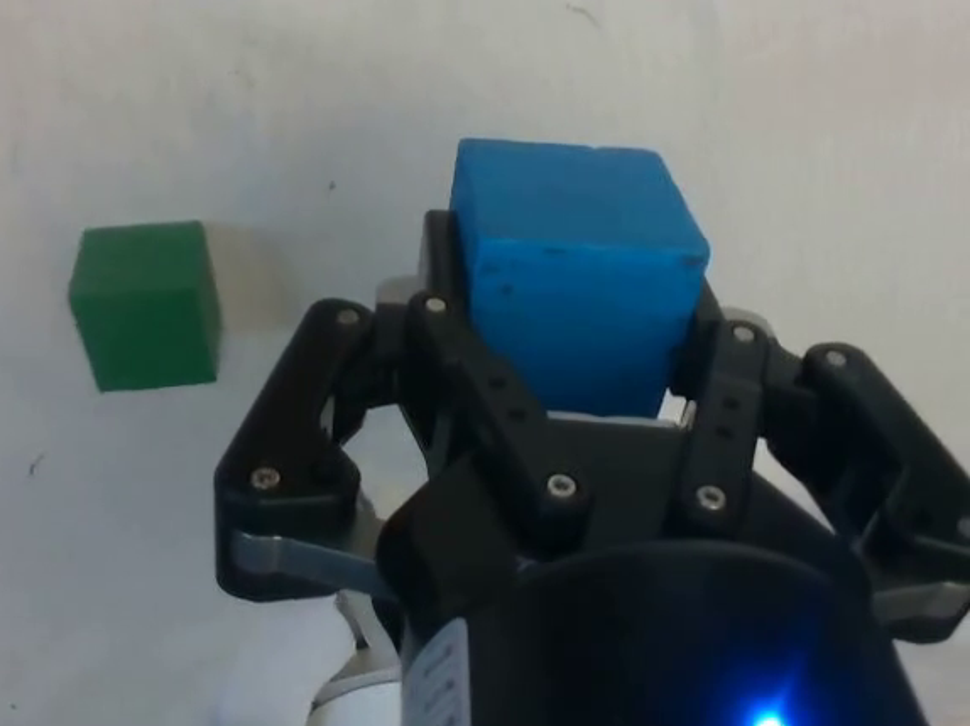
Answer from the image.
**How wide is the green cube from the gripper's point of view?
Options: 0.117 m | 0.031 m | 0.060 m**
0.060 m

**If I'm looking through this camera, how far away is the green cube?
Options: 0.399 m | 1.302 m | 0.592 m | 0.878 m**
0.399 m

